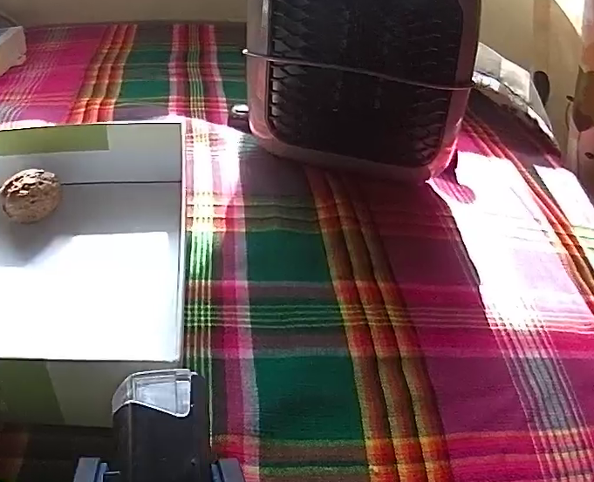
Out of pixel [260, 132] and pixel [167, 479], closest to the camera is pixel [167, 479].
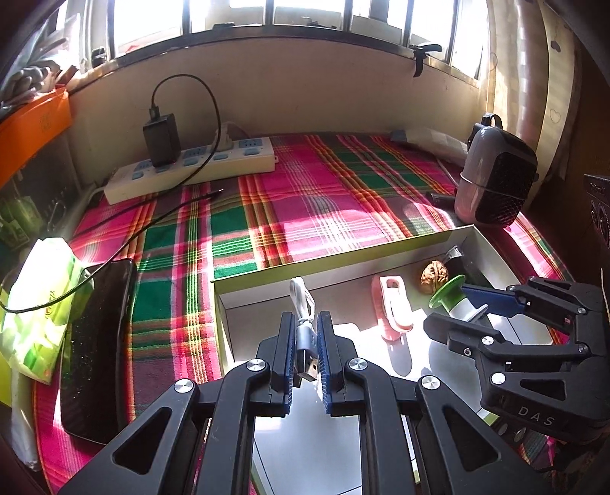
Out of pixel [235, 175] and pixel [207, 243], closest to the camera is pixel [207, 243].
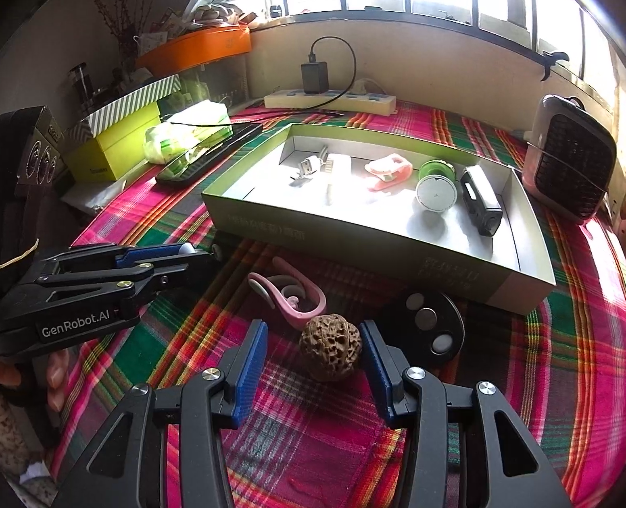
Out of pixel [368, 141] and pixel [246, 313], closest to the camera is pixel [246, 313].
